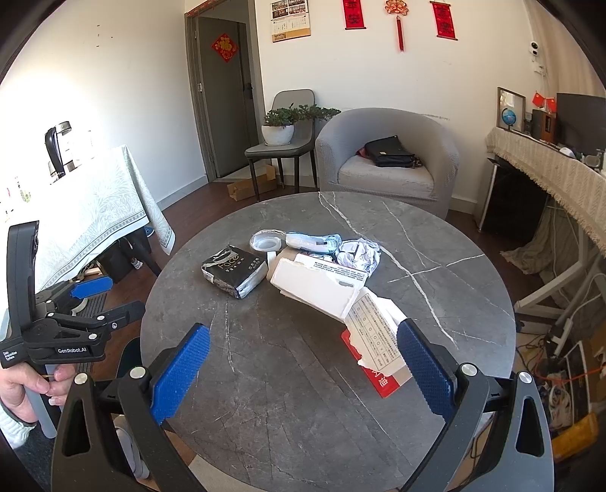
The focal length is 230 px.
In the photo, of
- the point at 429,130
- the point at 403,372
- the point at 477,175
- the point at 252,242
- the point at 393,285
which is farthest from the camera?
the point at 477,175

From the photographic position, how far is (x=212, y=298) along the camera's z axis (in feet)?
0.848

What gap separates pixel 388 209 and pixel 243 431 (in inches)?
15.76

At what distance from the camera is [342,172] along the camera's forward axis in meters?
1.087

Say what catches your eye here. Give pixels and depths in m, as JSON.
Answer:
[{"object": "torn white box", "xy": [322, 284], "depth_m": 0.181}]

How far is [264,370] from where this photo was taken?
0.604 ft

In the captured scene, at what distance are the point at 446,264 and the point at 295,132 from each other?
1534mm

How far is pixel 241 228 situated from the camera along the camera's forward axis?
38.6cm

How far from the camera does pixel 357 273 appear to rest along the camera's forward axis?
0.208 m

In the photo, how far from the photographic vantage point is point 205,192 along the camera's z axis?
213.2 cm

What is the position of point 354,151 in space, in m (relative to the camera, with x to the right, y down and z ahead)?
(0.324, -0.641, 1.317)

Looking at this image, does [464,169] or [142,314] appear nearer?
[142,314]

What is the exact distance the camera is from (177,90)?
160.5cm

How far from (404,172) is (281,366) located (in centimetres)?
114.1

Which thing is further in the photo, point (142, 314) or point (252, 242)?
point (252, 242)

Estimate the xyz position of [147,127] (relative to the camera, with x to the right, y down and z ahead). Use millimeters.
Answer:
(-1397, -1154, 1521)

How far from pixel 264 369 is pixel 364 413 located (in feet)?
0.306

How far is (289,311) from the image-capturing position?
9.35 inches
